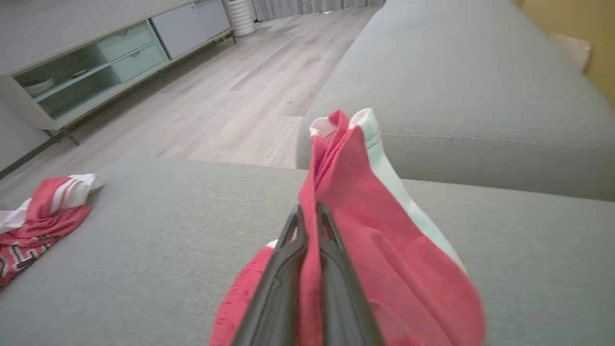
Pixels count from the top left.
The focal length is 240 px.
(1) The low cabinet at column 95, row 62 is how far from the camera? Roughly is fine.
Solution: 163cm
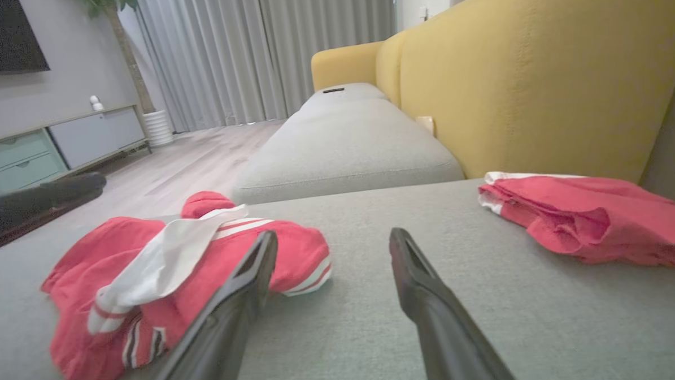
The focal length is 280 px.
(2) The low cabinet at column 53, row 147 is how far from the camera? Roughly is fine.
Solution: 187cm
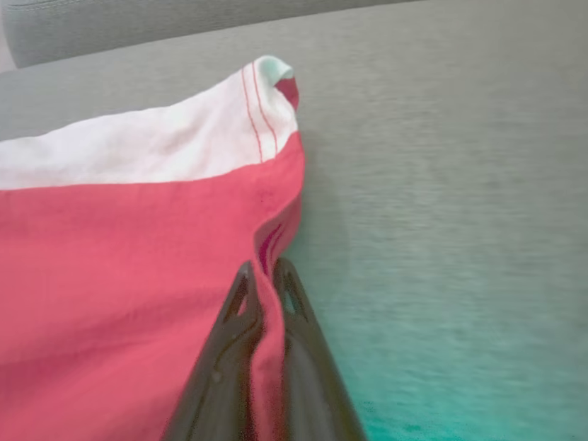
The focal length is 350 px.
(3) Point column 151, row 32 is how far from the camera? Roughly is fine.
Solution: 34cm
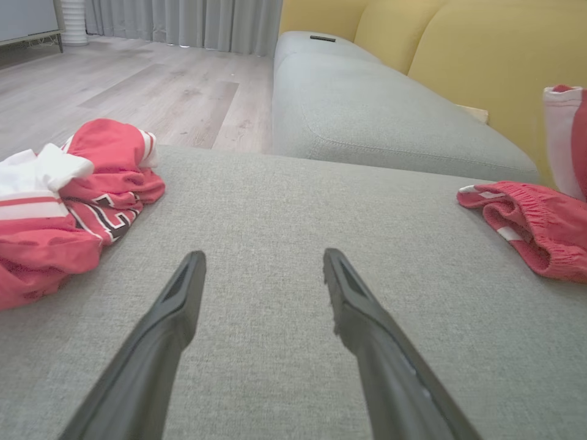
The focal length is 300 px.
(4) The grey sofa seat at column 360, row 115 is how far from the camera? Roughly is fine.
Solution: 69cm
